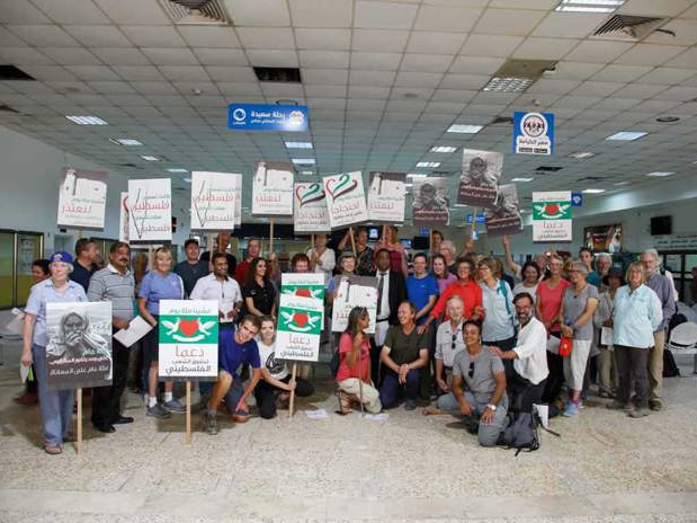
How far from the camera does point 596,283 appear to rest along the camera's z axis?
685cm

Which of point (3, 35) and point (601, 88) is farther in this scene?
point (601, 88)

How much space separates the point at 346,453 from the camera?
4.45 m

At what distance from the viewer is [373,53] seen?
281 inches

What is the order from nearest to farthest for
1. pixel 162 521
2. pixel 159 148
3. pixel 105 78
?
pixel 162 521 < pixel 105 78 < pixel 159 148

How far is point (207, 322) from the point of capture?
190 inches

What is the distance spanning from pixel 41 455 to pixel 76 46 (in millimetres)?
5269

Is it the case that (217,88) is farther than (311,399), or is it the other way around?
(217,88)

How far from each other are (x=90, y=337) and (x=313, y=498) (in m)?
2.26

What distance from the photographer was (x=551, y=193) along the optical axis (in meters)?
7.39

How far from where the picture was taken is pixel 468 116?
401 inches

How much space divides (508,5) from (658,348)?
4.19 m

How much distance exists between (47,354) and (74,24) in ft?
13.9

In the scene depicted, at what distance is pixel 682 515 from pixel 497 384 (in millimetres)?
1712

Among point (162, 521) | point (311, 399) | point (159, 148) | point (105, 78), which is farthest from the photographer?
point (159, 148)

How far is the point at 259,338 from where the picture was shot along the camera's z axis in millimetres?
5531

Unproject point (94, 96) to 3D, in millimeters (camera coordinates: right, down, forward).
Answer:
(-4348, -2820, 9282)

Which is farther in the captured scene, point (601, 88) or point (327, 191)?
point (601, 88)

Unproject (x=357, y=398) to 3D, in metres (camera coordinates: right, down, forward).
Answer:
(0.10, 1.43, 5.62)

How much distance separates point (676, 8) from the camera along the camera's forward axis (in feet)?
18.6

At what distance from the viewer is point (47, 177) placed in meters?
13.4

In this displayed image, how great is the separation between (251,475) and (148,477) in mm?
744

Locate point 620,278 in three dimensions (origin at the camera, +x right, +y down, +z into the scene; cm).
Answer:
(341, 22, 669)
